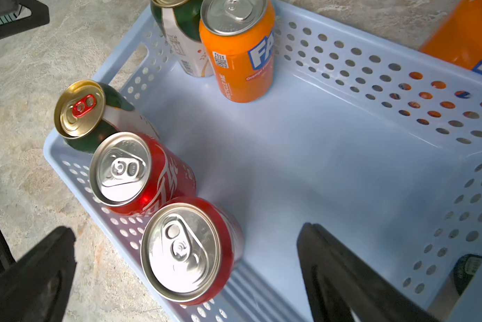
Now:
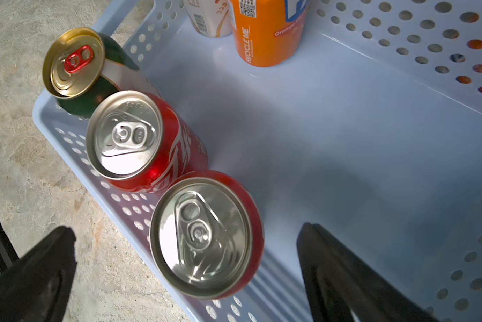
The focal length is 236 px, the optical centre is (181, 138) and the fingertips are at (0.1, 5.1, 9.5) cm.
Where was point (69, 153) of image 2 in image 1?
[74, 183]
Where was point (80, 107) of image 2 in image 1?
[84, 145]
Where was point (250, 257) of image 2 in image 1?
[220, 269]
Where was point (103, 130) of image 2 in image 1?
[103, 165]
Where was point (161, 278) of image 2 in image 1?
[152, 290]
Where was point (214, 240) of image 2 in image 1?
[192, 254]
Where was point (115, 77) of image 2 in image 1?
[113, 119]
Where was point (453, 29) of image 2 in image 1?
[386, 75]
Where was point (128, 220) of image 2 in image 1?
[125, 241]
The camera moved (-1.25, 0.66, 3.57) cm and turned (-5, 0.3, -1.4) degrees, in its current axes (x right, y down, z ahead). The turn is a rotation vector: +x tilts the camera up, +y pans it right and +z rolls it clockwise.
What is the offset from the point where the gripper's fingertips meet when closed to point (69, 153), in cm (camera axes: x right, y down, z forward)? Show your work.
Match in image 1: (74, 183)
Lens distortion: small
Corrected for the turn = (74, 183) rotated by (5, -0.3, 1.4) degrees = (73, 159)
Disparity in y = 159 - 153 = 6 px, too small to triangulate
Depth: about 19.8 cm
Right of the camera = (x - centre x) * depth / focal length = (69 - 181) * 19.8 / 236 = -9.4 cm
Down from the camera = (y - centre y) * depth / focal length = (153 - 138) * 19.8 / 236 = 1.3 cm
Offset = (right, down, depth) - fingertips = (-9.4, 1.3, 19.8) - (0.1, 5.1, 9.5) = (-9.5, -3.8, 10.3) cm
Is that point where the fingertips would close? no
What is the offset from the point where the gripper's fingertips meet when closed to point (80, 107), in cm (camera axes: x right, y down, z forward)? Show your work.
Match in image 1: (84, 145)
Lens distortion: small, but non-square pixels can throw off triangulation
Depth: about 18.3 cm
Right of the camera: about -7.9 cm
Down from the camera: about -2.2 cm
Offset = (right, down, depth) - fingertips = (-7.9, -2.2, 18.3) - (0.1, 5.1, 9.5) = (-8.0, -7.3, 8.8) cm
Is that point where the fingertips would close? no
